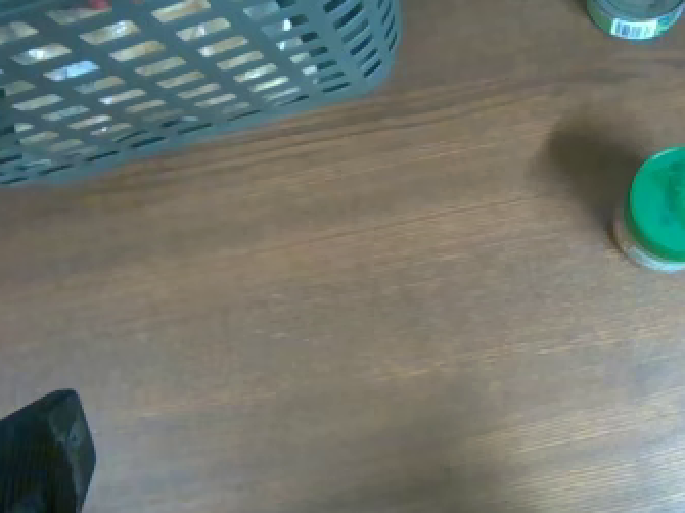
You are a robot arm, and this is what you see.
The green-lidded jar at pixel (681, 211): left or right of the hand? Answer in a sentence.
In the photo, the green-lidded jar at pixel (681, 211) is found to the right of the gripper.
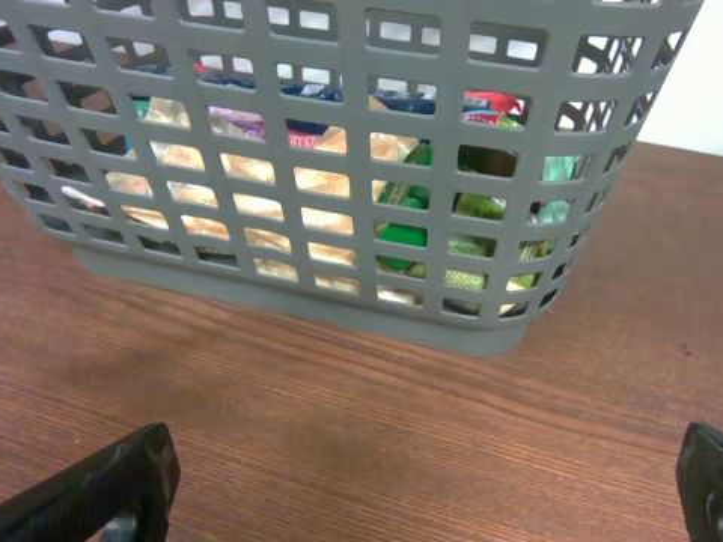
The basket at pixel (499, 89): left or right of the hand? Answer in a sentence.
In the photo, the basket at pixel (499, 89) is found to the right of the gripper.
